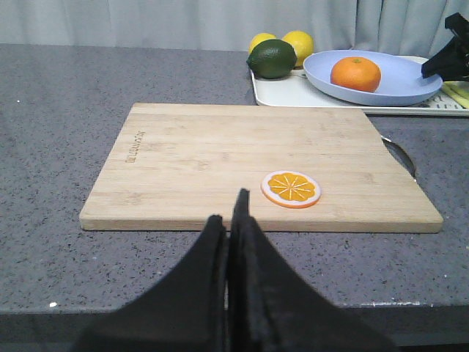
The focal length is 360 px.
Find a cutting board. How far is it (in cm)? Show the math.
Position in the image: (256, 172)
Endpoints: (104, 166), (405, 169)
Size in the image = sqrt((405 - 104)**2 + (169 - 166)**2) = 301 px
Actual size ~ 32.5 cm
Distance from the camera = focal length * actual size / size in the image = 360 * 32.5 / 301 = 38.9 cm
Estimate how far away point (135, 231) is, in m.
0.33
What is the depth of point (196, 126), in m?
0.46
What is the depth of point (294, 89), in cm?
61.7
